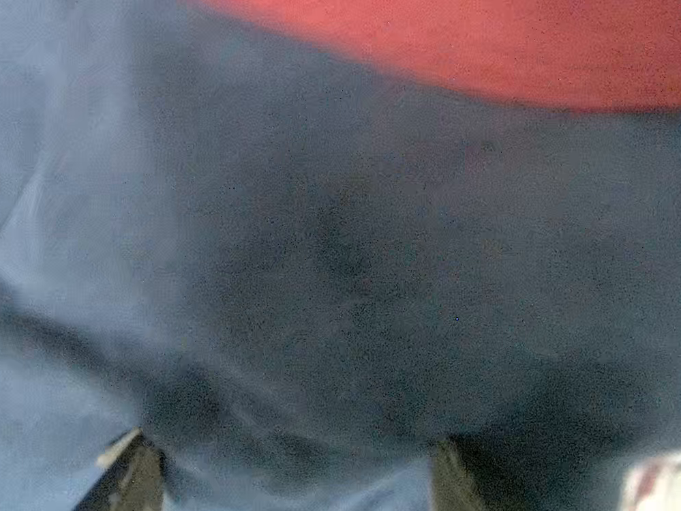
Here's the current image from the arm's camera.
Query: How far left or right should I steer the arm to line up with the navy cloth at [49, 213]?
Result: Should be 1.8 in left.
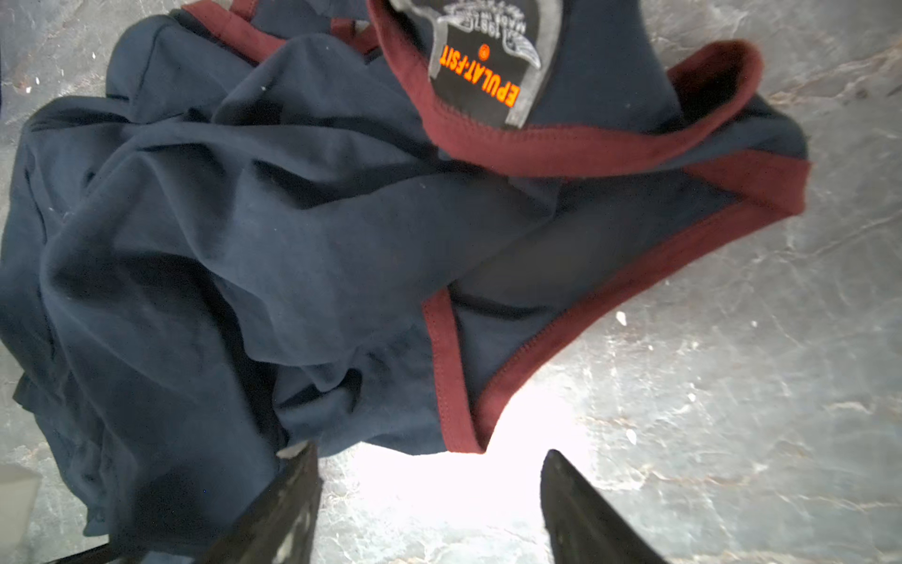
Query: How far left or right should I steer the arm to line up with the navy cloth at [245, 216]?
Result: Should be 3.4 in left.
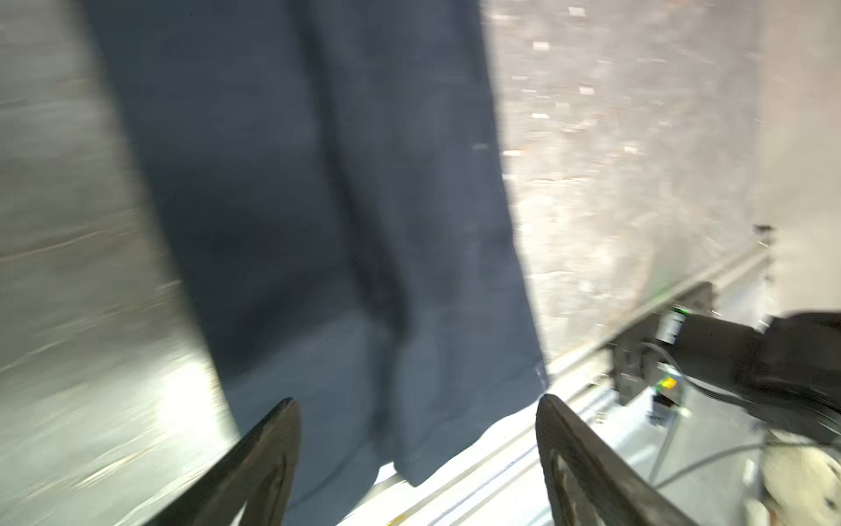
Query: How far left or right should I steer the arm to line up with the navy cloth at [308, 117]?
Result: Should be 2.2 in left.
